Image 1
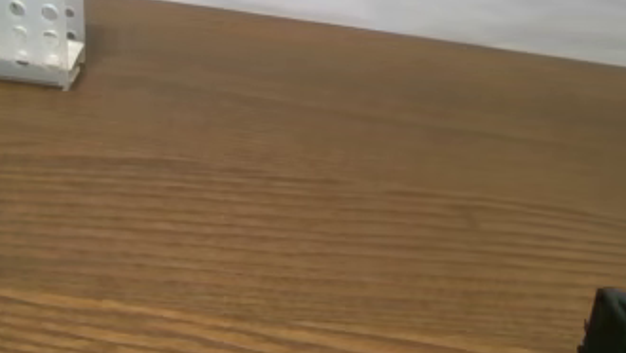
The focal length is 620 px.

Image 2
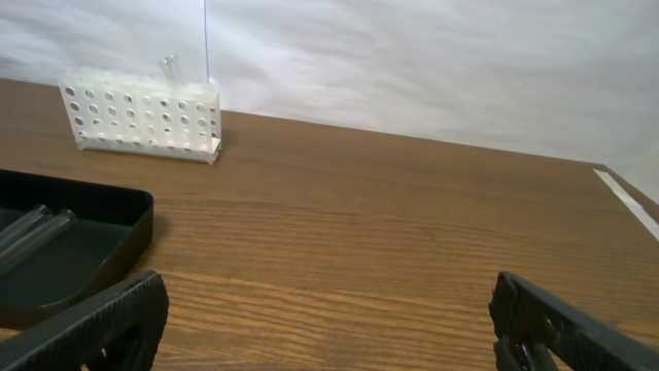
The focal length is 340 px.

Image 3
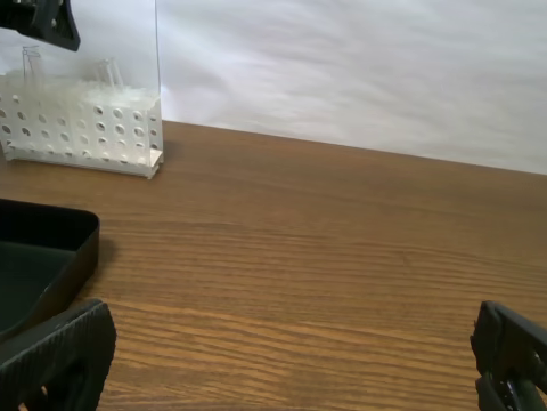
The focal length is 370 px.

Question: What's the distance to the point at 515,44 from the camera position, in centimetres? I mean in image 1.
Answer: Approximately 64.4 cm

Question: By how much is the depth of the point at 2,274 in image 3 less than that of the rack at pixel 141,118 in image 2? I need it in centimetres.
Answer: 11.3 cm

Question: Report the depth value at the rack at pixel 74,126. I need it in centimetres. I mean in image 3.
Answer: Approximately 43.9 cm

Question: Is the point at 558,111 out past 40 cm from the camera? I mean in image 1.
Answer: Yes

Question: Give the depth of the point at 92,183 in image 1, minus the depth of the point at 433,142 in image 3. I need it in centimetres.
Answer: -24.2 cm

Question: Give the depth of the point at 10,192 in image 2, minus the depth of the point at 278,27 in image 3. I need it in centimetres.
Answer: -21.9 cm

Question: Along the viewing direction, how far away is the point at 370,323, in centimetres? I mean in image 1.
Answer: Approximately 32.5 cm

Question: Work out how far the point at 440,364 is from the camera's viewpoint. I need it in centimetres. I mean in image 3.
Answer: Approximately 28.7 cm

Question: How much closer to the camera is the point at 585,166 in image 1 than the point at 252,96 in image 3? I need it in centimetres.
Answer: 11.2 cm

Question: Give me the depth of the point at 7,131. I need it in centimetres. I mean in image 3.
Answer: Approximately 45.0 cm

